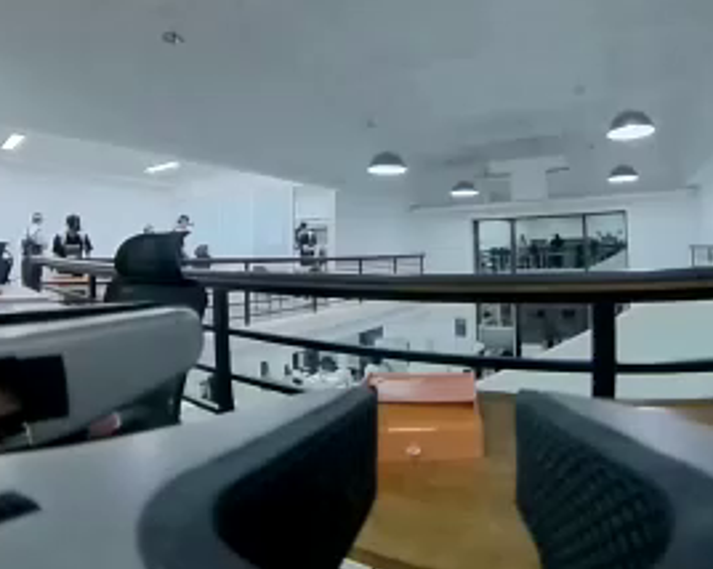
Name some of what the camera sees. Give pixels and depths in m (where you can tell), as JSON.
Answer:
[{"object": "tabletop", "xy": [437, 533]}, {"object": "box", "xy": [427, 418], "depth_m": 0.669}]

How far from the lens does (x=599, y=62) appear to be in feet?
10.059

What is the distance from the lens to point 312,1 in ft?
9.275

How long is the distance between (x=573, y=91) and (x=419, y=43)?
1.927m

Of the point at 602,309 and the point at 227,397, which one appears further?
the point at 227,397

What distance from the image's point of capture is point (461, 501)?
1.699 ft

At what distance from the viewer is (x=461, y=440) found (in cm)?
60.9

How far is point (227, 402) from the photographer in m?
1.613

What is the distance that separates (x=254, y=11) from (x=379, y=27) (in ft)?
3.607

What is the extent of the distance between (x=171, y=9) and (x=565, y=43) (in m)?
3.566

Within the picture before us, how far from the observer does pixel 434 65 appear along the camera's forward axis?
3.593 meters

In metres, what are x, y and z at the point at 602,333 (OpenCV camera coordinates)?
(0.504, 0.123, 0.747)

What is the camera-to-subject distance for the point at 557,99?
12.817 ft

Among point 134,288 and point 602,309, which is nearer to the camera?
point 602,309

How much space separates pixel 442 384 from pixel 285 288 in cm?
64.0

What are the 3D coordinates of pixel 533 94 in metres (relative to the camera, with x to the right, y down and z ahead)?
(1.947, -2.134, 3.877)

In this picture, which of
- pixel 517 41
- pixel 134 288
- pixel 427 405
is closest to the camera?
pixel 427 405

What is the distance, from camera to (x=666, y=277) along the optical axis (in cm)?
69.4
